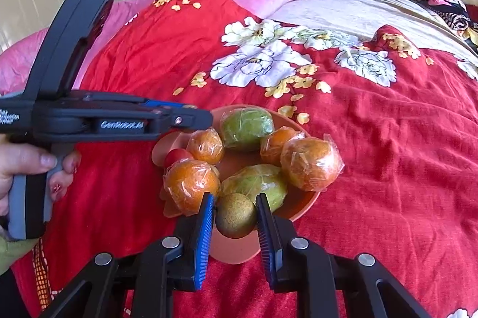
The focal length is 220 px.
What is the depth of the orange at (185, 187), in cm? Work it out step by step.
Physical size ≈ 3.7 cm
Opposite edges: (171, 197), (213, 169)
Size in pixels = √((213 − 171)² + (197 − 169)²) = 50 px
Distance from the camera = focal length × physical size ÷ size in pixels = 220 × 3.7 ÷ 50 = 16.3 cm
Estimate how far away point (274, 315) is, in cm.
11.1
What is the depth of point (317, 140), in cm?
15.6
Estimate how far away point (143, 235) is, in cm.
17.6
